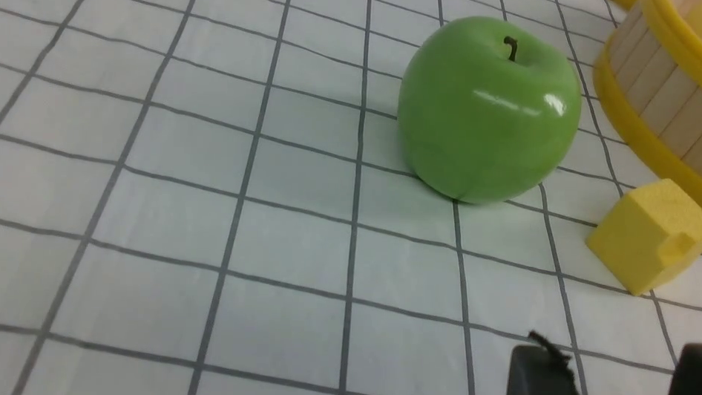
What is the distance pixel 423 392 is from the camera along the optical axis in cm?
23.0

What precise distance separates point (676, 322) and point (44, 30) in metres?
0.311

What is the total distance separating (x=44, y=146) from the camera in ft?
0.848

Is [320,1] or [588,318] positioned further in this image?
[320,1]

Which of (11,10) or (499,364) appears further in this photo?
(11,10)

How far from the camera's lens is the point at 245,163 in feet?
0.934

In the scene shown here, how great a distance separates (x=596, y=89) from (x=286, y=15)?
0.659ft

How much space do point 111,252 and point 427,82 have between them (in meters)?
0.141

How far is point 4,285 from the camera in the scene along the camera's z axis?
213 millimetres

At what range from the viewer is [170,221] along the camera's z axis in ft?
0.823

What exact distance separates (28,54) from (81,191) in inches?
3.28

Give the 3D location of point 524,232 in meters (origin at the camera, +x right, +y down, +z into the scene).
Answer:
(0.080, 0.016, 0.309)

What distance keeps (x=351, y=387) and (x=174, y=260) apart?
77 mm

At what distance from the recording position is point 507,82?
26.6 cm

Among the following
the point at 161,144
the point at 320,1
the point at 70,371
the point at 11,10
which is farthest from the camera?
the point at 320,1

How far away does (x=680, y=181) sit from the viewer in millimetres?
370

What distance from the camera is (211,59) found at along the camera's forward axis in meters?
0.328

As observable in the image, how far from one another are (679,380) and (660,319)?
7.92 inches

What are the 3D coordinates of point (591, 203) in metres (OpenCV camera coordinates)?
(0.123, 0.003, 0.341)

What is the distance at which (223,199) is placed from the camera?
0.874ft

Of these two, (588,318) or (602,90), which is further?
(602,90)

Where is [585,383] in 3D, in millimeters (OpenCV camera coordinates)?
(90, 72, 255)

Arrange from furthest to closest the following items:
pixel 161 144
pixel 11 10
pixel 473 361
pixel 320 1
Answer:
1. pixel 320 1
2. pixel 11 10
3. pixel 161 144
4. pixel 473 361
